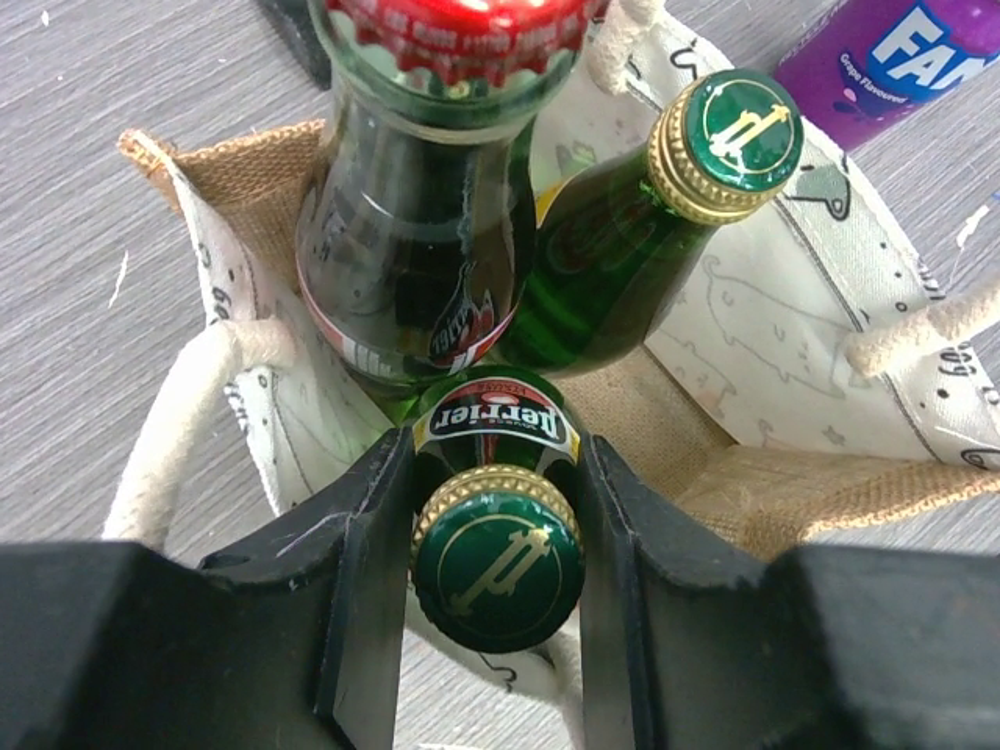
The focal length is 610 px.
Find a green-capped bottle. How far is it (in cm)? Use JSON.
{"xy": [627, 227], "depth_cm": 14.2}
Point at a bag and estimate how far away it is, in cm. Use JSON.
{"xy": [703, 428], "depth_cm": 30.3}
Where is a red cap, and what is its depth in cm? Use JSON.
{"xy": [491, 39], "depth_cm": 6.7}
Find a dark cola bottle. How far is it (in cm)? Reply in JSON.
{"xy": [414, 235], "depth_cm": 10.8}
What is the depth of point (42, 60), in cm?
27.0
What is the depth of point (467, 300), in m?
0.13
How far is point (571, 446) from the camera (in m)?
0.13
